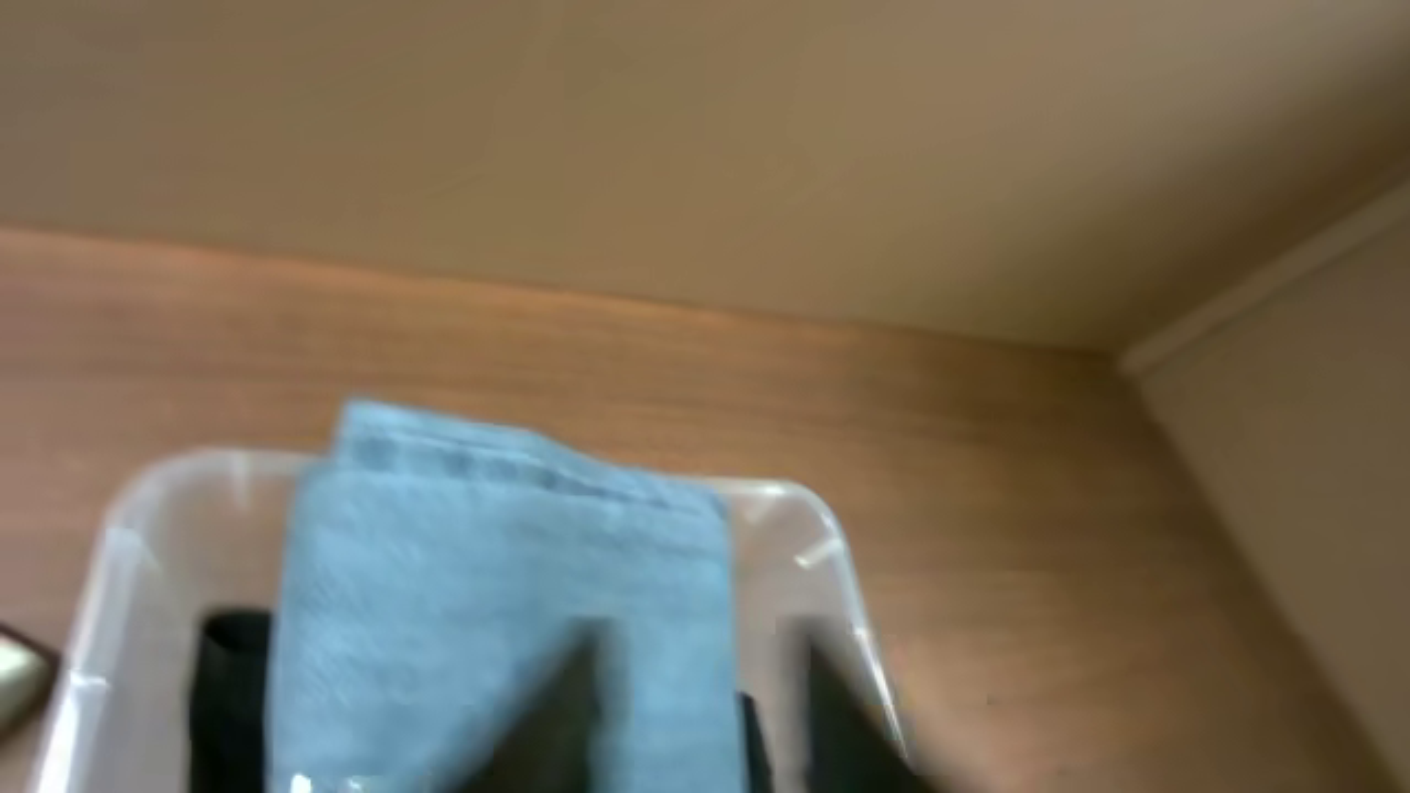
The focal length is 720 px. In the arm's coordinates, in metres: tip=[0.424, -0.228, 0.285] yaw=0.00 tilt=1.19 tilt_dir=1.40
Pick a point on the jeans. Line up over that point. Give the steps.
Jeans: pixel (518, 584)
Where the gripper would land: below the picture
Offset right in the picture ≈ -0.002 m
Offset up in the picture ≈ 0.072 m
Picture right, in the arm's axes = (cos(yaw), sin(yaw)) = (cos(0.00), sin(0.00)) = (1.000, 0.000)
Picture up, in the arm's axes = (-sin(yaw), cos(yaw)) = (0.000, 1.000)
Move = offset right × picture right + offset up × picture up = -0.002 × (1.000, 0.000) + 0.072 × (0.000, 1.000) = (-0.002, 0.072) m
Goal = tip + move = (0.424, -0.228) + (-0.002, 0.072) = (0.422, -0.156) m
Distance to move = √((-0.002)² + 0.072²) = 0.072 m
Already lined up (within 0.02 m)? 0.072 ≥ 0.02, so no
